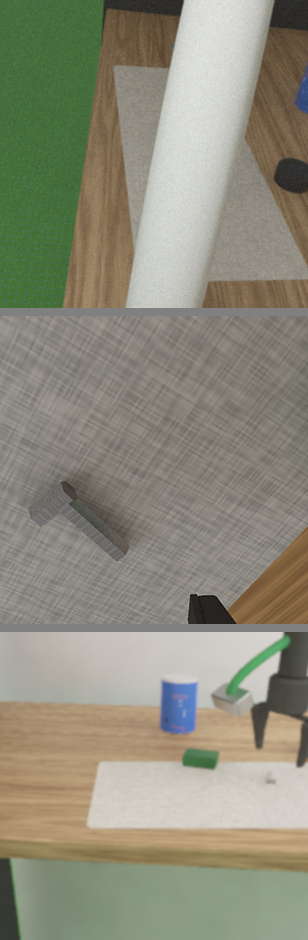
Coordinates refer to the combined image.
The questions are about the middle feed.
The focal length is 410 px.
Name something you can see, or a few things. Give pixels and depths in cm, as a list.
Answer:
- hex key [79, 516]: 13.8 cm

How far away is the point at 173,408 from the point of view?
0.132 m

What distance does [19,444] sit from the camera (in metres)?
0.131

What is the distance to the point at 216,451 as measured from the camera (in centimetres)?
14.1

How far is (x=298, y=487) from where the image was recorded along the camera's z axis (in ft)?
0.497

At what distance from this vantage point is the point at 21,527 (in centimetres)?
14.6

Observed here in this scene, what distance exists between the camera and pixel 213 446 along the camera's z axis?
0.140m

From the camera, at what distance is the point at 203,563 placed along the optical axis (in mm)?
163

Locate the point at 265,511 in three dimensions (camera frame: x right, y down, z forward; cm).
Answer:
(4.1, 1.5, 15.5)

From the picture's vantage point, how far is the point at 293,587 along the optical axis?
0.575 feet
